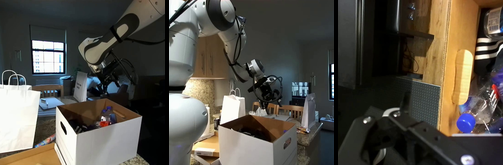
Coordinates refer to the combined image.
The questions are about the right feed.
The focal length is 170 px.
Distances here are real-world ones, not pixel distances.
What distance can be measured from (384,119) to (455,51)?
0.215 meters

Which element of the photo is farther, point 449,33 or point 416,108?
point 416,108

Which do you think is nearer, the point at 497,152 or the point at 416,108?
the point at 497,152

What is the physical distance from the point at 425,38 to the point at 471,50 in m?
1.310

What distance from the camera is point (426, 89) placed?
164.1cm

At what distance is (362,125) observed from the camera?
4.06 inches

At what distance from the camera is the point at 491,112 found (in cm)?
31.7

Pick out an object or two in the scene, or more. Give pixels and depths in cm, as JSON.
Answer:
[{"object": "blue cap", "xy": [466, 123], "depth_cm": 28.9}]

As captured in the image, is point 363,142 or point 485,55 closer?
point 363,142

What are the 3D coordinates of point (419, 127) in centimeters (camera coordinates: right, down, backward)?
(-0.1, 2.5, -9.5)

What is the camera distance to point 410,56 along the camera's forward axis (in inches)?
68.60

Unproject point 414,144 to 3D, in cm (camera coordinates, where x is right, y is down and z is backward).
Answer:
(-0.3, 3.4, -9.2)

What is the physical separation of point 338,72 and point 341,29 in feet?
0.862

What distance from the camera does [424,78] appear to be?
66.23 inches

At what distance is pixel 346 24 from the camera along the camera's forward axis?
100.0cm

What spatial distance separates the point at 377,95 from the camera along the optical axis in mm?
1988

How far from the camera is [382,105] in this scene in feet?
6.434

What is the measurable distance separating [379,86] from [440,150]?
1.935m
